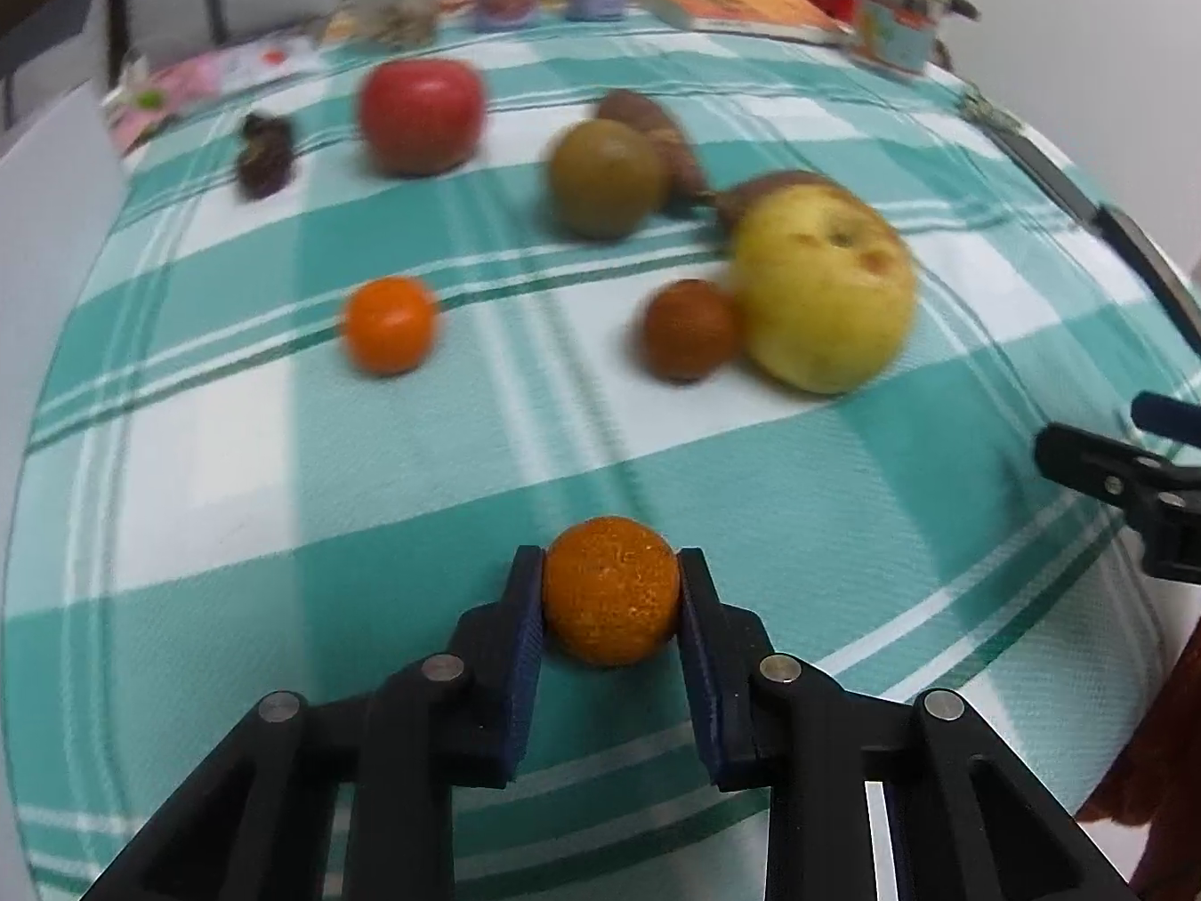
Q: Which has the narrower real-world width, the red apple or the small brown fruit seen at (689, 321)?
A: small brown fruit
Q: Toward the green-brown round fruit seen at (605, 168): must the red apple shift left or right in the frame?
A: right
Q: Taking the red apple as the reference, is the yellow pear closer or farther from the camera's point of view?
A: closer
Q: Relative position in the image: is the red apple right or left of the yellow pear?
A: left
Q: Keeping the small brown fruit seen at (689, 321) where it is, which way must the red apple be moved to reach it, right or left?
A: right
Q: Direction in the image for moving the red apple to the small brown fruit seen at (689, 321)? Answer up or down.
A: down
